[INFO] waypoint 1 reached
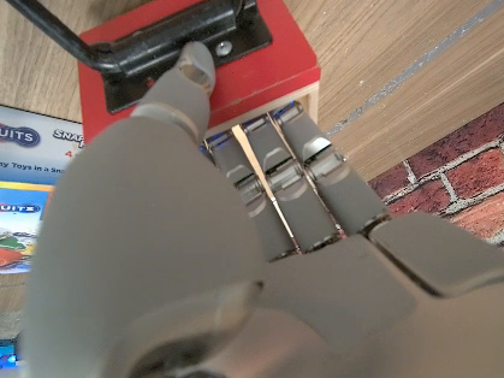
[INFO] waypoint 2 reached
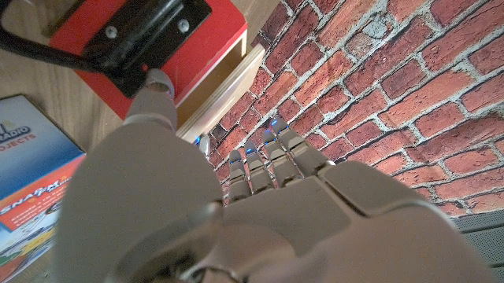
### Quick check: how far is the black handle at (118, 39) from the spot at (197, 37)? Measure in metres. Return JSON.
{"result_m": 0.048}

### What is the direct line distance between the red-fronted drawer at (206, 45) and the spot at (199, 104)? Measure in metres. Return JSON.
{"result_m": 0.080}

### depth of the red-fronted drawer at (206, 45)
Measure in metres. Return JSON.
{"result_m": 0.123}

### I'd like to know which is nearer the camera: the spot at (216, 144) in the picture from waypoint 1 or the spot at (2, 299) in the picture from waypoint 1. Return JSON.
{"result": "spot at (216, 144) in the picture from waypoint 1"}

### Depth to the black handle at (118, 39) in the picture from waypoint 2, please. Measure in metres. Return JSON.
{"result_m": 0.111}

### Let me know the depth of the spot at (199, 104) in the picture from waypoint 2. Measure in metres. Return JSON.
{"result_m": 0.195}

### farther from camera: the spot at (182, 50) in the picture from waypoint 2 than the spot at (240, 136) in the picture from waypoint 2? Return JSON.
{"result": false}

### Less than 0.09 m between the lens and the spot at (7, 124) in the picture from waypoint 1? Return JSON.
{"result": false}

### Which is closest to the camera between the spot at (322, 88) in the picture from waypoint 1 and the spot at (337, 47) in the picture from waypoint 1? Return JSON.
{"result": "spot at (337, 47) in the picture from waypoint 1"}

